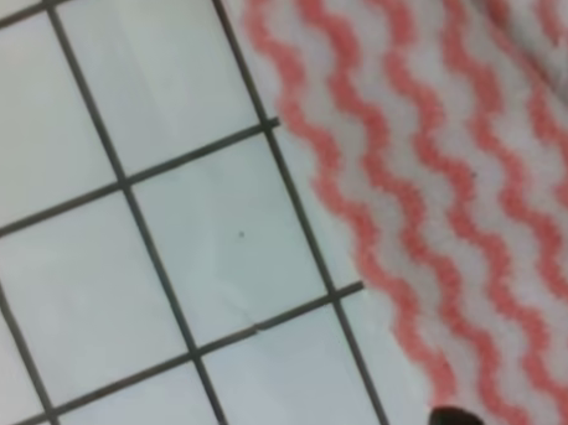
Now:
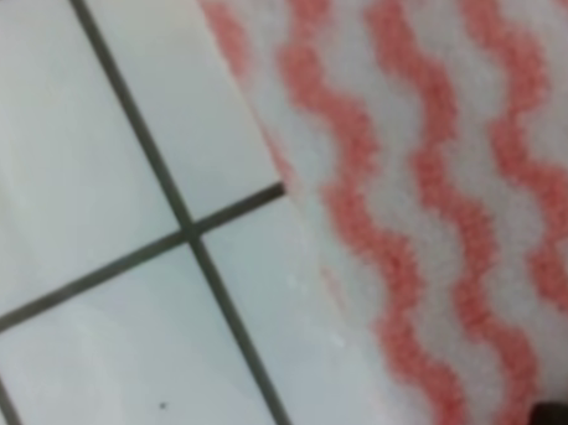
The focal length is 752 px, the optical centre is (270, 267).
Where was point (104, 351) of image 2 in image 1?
[207, 197]
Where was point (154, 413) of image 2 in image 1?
[235, 238]
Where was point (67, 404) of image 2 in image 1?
[182, 229]
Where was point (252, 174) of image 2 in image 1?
[306, 91]
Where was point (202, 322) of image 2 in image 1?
[269, 183]
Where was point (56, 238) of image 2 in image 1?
[181, 123]
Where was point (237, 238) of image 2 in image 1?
[294, 131]
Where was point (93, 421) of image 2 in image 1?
[197, 241]
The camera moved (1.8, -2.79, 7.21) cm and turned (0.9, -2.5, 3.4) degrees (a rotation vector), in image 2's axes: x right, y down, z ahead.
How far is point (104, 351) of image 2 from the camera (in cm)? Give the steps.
Match in image 1: (207, 197)
Lens distortion: small
Corrected for the turn = (207, 197) rotated by (-0.9, 2.5, -3.4) degrees = (236, 212)
Shift in y = 212 - 351 = -139 px
Pixels from centre = 212 - 267 = -55 px
Depth = (focal length · move down - pixels from centre · move ahead) / shift = (752 · (-2.79) - (-55) · 7.21) / (-139) = (-2098.08 - (-396.55)) / (-139) = -1701.53 / (-139) = 12.2 cm
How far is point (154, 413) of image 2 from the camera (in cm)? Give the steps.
Match in image 1: (235, 238)
Lens distortion: small
Corrected for the turn = (235, 238) rotated by (-0.9, 2.5, -3.4) degrees = (267, 251)
Shift in y = 251 - 413 = -162 px
Pixels from centre = 251 - 267 = -16 px
Depth = (focal length · move down - pixels from centre · move ahead) / shift = (752 · (-2.79) - (-16) · 7.21) / (-162) = (-2098.08 - (-115.36)) / (-162) = -1982.72 / (-162) = 12.2 cm
